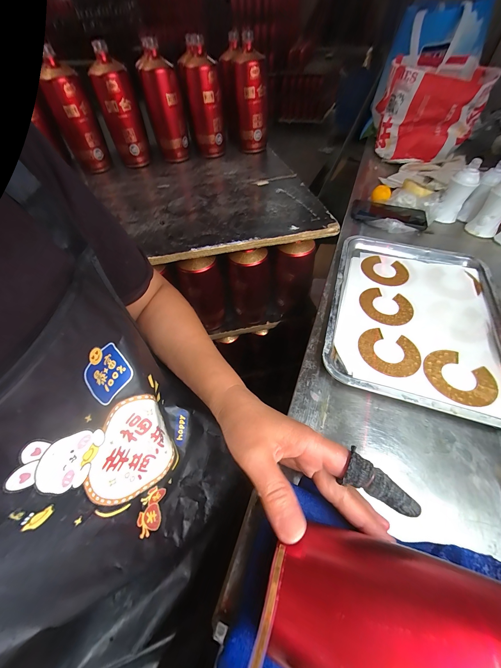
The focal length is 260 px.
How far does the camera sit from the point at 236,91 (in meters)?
0.638

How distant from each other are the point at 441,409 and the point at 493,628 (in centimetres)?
20.7

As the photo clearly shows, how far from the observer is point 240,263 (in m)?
0.470

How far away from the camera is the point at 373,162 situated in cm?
88.3

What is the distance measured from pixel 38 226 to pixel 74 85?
65.3 centimetres

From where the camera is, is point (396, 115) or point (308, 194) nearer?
point (308, 194)

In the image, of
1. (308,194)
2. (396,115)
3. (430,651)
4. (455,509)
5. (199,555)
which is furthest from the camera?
(396,115)

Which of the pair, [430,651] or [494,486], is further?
[494,486]

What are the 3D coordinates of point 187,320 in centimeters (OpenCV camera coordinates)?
(-7.9, -1.7, 32.1)

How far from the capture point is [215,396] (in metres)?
0.246

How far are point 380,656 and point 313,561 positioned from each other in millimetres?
47

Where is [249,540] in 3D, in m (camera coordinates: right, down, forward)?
(-0.001, 0.184, 0.227)

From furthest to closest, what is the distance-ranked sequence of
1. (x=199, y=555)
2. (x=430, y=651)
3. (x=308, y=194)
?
(x=308, y=194)
(x=199, y=555)
(x=430, y=651)

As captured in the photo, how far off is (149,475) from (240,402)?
0.102 m

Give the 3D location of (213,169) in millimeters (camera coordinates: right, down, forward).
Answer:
(-91, -407, 631)

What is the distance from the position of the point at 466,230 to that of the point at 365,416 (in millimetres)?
556

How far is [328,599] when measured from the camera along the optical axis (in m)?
0.153

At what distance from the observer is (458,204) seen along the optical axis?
1.902 ft

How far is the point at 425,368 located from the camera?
35.2cm

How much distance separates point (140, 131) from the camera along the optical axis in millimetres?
636

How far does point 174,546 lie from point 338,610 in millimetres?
141

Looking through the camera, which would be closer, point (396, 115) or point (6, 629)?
point (6, 629)

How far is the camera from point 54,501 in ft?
0.533
